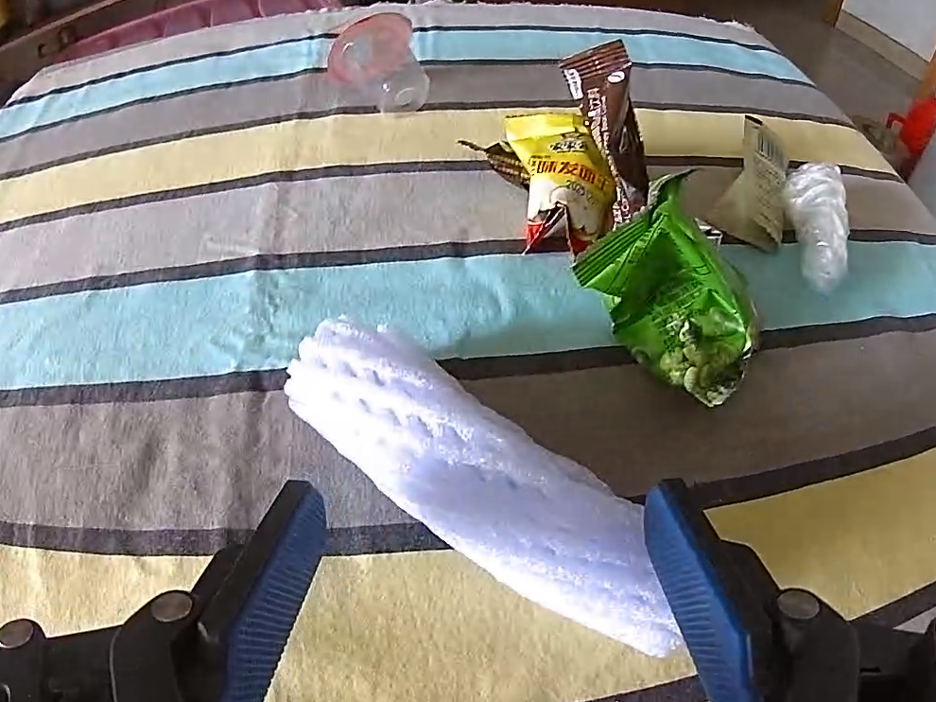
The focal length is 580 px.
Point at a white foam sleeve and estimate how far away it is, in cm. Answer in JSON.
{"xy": [477, 479], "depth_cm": 12.7}
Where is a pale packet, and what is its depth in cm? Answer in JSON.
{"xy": [761, 184], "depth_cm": 22.3}
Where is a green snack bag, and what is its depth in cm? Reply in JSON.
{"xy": [674, 297], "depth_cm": 17.2}
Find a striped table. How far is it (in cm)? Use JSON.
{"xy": [116, 261], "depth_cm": 19.9}
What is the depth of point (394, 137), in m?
0.253
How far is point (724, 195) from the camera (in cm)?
22.8
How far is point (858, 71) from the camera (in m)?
1.674
